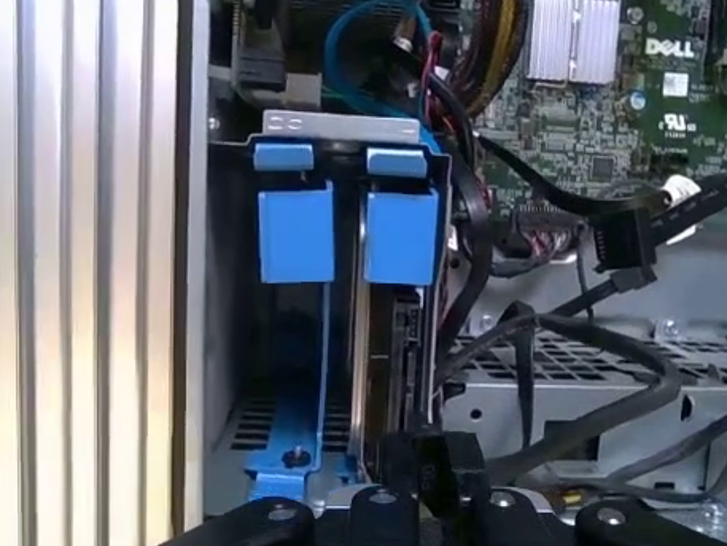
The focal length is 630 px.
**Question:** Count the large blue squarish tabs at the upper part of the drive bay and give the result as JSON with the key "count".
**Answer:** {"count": 2}

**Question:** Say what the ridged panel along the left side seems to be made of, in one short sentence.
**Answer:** It seems to be made of metal.

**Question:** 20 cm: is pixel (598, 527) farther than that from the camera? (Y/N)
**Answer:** N

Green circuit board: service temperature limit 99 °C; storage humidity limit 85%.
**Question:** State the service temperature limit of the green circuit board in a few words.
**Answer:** 99 °C

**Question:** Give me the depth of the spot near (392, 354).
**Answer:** 19.1 cm

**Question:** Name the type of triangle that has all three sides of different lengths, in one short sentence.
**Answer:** A triangle with three different side lengths is called scalene.

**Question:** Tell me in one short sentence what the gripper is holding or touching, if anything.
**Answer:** The gripper seems to be at a black cable connector at the bottom of the photo, by the drive bay.

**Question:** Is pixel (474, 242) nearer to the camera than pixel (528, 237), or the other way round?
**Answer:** pixel (474, 242)

